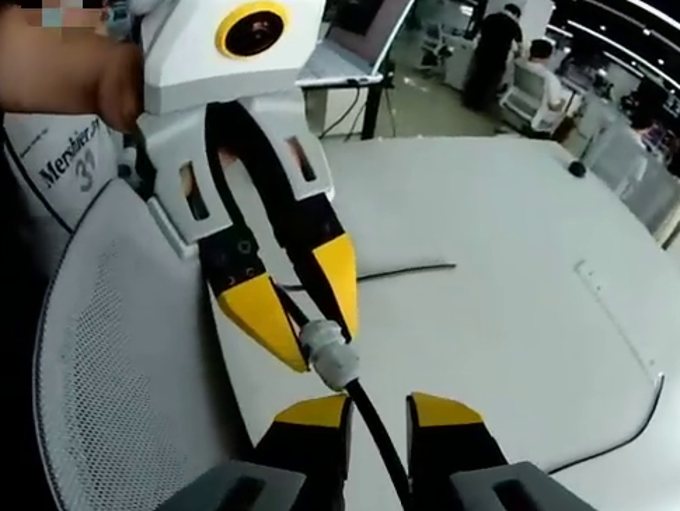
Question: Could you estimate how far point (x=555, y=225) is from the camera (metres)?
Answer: 0.497 metres, roughly.

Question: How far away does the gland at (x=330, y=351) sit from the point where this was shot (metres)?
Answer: 0.125 metres, roughly.

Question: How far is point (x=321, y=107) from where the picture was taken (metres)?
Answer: Around 1.834 metres.

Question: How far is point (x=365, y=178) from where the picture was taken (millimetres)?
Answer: Estimated at 507 millimetres.

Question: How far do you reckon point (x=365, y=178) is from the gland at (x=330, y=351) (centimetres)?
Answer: I'd say 42.3 centimetres.

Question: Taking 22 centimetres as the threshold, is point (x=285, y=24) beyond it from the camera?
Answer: no

